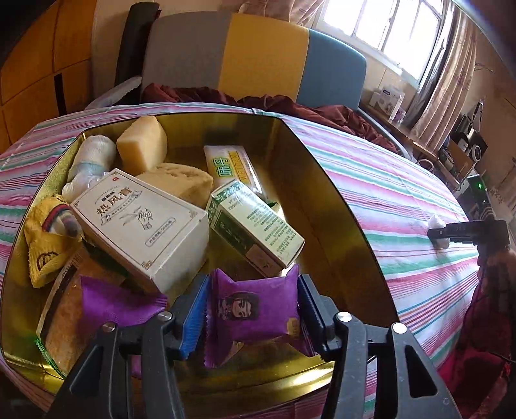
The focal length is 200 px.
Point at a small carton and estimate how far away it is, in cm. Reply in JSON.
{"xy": [239, 216], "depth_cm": 12.8}
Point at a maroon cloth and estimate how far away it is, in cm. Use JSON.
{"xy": [337, 117], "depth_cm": 54.2}
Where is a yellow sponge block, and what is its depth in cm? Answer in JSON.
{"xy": [142, 144], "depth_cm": 15.8}
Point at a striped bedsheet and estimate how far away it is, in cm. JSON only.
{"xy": [391, 195], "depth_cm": 30.1}
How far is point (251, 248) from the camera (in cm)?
13.1
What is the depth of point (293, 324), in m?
0.09
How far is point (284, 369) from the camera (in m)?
0.11
